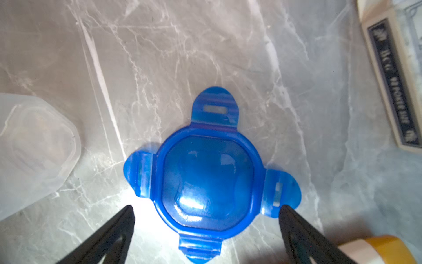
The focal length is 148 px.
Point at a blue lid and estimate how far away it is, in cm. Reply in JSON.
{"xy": [209, 180], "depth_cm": 11.3}
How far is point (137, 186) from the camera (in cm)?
11.5
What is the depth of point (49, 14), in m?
0.110
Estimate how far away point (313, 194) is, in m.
0.115
